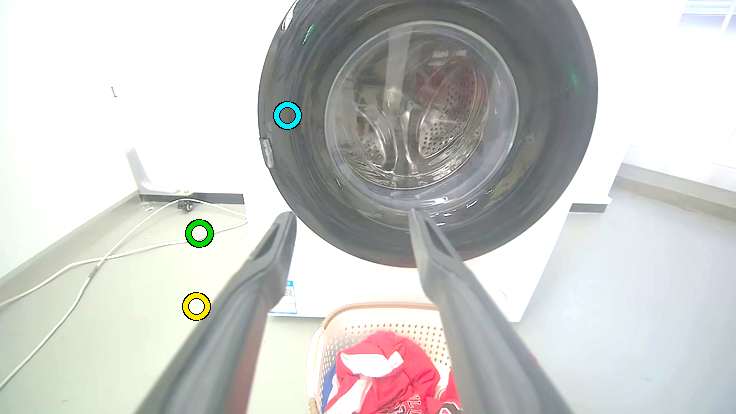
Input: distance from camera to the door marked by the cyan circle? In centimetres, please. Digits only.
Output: 42.1
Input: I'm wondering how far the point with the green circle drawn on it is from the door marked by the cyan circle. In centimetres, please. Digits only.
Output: 81.2
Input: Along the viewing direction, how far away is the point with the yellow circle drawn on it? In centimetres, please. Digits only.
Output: 72.9
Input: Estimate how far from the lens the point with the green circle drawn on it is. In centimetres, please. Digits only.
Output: 102.1
